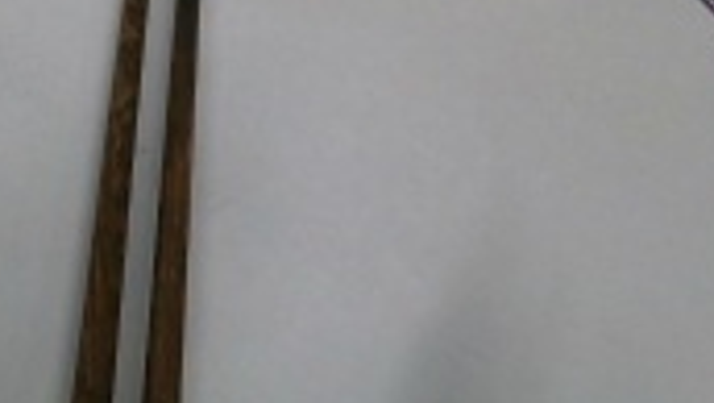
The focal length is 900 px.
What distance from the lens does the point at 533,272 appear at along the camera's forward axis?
17.1cm

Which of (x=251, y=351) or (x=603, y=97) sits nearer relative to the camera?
(x=251, y=351)

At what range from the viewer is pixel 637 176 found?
0.190 m

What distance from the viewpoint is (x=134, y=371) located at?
0.143m

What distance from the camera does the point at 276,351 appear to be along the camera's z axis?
15.0cm

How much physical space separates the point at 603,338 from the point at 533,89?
0.058 metres

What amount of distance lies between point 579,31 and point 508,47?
0.020 meters

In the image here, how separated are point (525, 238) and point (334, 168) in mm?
38

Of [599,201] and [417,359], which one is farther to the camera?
[599,201]

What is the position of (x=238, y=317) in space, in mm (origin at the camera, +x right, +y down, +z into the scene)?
(-20, 19, 152)

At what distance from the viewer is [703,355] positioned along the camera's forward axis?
169mm

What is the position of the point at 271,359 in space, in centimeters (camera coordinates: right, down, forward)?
(-1.4, 2.6, 14.9)

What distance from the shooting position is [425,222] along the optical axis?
17.2cm

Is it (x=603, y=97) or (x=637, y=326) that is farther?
(x=603, y=97)

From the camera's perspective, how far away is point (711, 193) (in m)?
0.192

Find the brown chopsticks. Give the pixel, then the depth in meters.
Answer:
(168, 259), 0.152 meters

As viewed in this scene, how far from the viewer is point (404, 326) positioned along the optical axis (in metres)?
0.158

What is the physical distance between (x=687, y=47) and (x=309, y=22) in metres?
0.089
